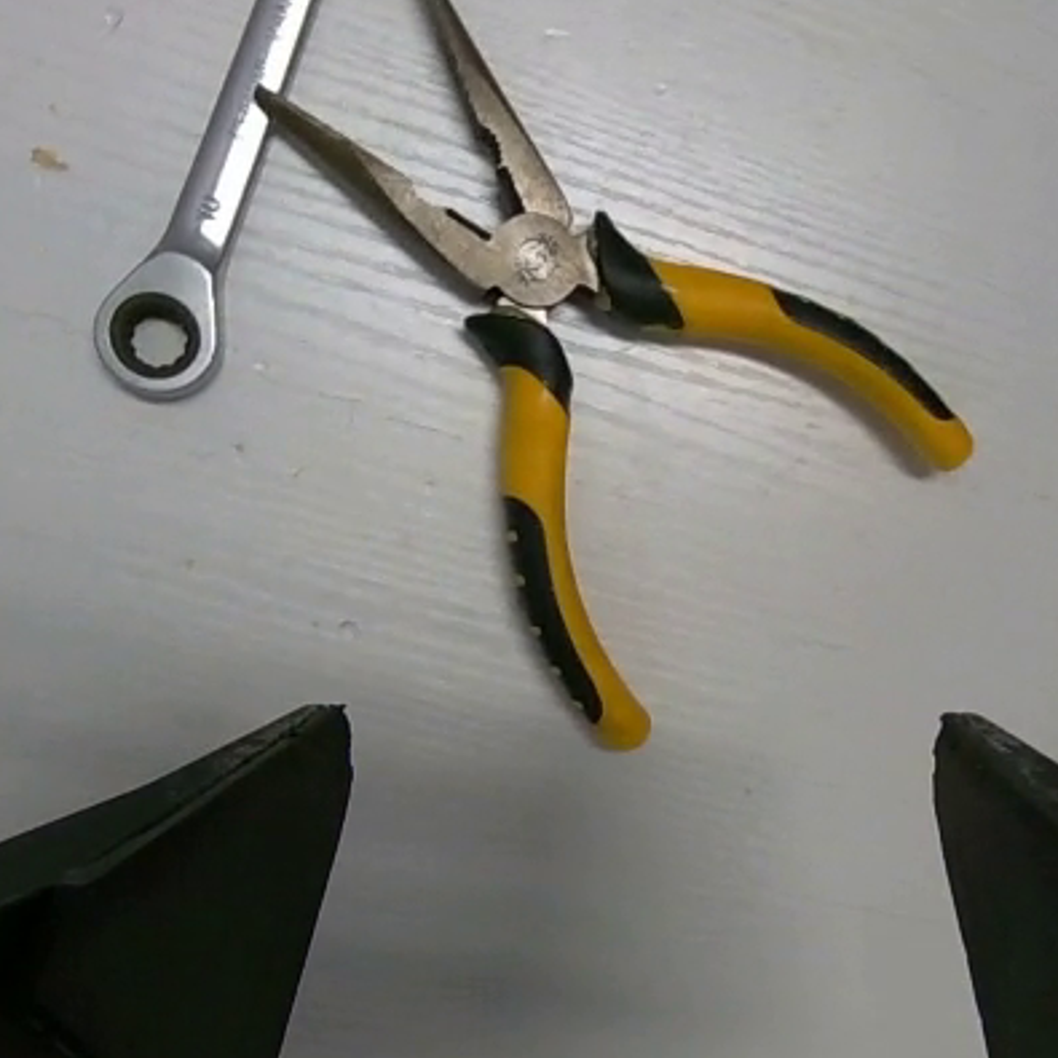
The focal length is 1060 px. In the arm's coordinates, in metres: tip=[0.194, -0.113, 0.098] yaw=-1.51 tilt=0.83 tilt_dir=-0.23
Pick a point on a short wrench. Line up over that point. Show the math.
Short wrench: at (199, 218)
Going straight down, the gripper lands at: (545, 660)
Offset right in the image ≈ -0.066 m
Offset up in the image ≈ 0.088 m
Image right, in the arm's axes = (cos(yaw), sin(yaw)) = (cos(-1.51), sin(-1.51)) = (0.061, -0.998)
Image up, in the arm's axes = (-sin(yaw), cos(yaw)) = (0.998, 0.061)
Move = offset right × image right + offset up × image up = -0.066 × (0.061, -0.998) + 0.088 × (0.998, 0.061) = (0.084, 0.071) m
New position = tip + move = (0.194, -0.113) + (0.084, 0.071) = (0.278, -0.042) m
Length of the move = √(0.084² + 0.071²) = 0.110 m
Lined up before moving (within 0.02 m)? 0.110 ≥ 0.02, so no
